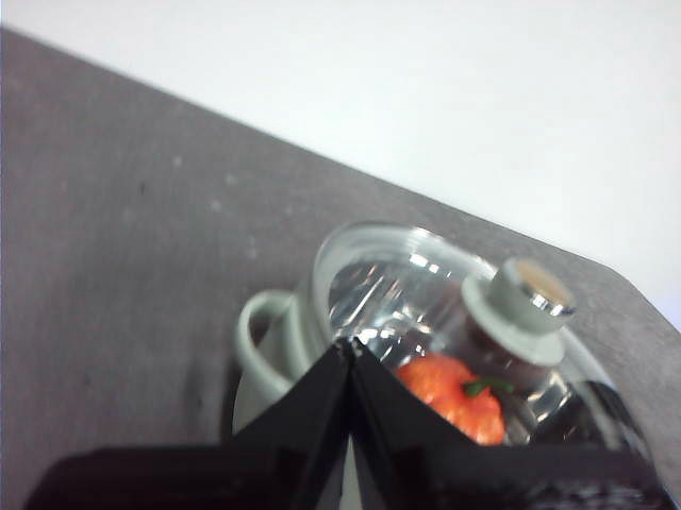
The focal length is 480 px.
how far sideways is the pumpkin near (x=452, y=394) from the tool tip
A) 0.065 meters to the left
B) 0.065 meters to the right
B

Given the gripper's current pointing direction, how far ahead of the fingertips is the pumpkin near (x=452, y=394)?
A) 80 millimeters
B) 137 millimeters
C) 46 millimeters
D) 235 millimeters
B

